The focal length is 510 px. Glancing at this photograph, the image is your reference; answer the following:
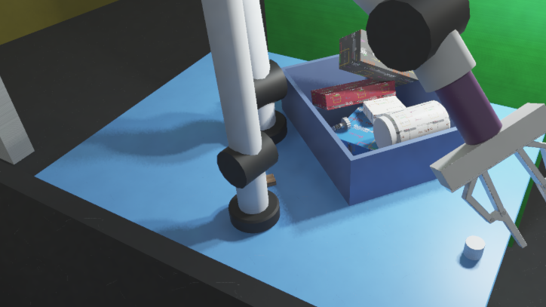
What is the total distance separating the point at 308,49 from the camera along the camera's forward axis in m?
1.844

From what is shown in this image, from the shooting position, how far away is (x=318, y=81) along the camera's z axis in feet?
4.325

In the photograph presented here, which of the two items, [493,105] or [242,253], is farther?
[493,105]

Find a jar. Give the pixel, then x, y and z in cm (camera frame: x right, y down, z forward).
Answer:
(410, 124), at (27.6, -5.9, 101.5)

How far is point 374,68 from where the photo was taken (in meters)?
1.135

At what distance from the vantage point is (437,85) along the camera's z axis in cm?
53.9

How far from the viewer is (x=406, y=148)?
999mm

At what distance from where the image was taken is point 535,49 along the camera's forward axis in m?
1.417

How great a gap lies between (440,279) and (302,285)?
24.1 cm

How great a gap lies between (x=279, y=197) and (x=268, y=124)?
8.25 inches

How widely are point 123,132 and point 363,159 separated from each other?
649mm

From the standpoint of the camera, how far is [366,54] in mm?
1106

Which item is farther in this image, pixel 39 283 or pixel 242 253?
pixel 242 253

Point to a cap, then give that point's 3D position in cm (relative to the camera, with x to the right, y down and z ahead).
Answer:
(473, 247), at (35.7, 16.7, 89.6)

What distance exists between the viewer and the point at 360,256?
935 mm

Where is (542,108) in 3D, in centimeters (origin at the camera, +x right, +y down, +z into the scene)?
(29.2, -4.8, 54.6)

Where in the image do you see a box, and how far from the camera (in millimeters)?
(352, 93), 1184 millimeters

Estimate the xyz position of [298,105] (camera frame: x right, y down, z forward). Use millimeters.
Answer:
(60, -112, 1198)

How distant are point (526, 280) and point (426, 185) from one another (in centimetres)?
93.6
